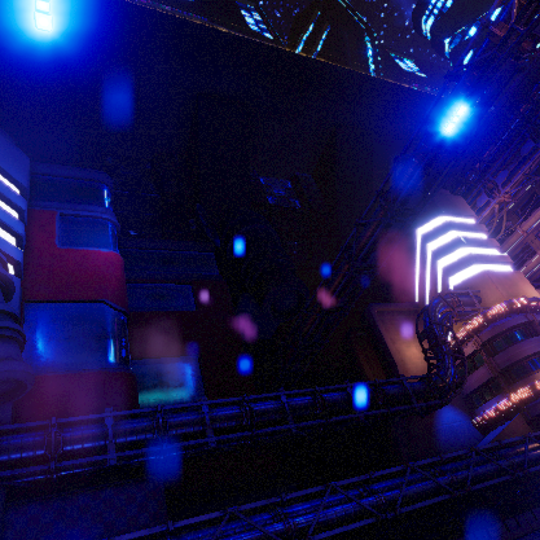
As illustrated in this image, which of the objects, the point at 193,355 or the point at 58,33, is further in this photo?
the point at 58,33

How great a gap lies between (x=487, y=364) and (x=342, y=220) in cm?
4228

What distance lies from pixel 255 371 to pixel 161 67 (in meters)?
44.9

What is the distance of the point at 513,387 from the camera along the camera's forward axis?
3499 cm

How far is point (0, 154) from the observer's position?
31458 millimetres

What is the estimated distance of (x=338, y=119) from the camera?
7661 cm

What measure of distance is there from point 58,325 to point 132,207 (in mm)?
39508

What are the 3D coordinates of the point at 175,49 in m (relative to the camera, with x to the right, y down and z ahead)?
(-13.25, -30.91, 63.35)

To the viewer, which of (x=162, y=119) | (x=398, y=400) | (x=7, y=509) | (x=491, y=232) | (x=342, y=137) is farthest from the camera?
(x=342, y=137)

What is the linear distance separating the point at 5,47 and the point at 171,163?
24.4m

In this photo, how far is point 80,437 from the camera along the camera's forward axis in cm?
2037

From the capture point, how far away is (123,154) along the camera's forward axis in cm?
7084

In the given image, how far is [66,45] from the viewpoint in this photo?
58253 mm

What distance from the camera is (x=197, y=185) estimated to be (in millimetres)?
66287

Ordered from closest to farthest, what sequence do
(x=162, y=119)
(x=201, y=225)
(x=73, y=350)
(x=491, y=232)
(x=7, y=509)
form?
(x=7, y=509) → (x=73, y=350) → (x=201, y=225) → (x=491, y=232) → (x=162, y=119)

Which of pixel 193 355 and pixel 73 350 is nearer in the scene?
pixel 73 350

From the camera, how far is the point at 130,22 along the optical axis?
2441 inches

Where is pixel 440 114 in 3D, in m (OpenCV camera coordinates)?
(9.17, -8.17, 22.61)

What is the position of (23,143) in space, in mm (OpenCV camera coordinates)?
(-31071, -15718, 56294)

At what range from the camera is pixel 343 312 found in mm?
33250

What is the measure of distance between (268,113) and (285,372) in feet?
160

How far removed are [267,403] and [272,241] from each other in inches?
1318
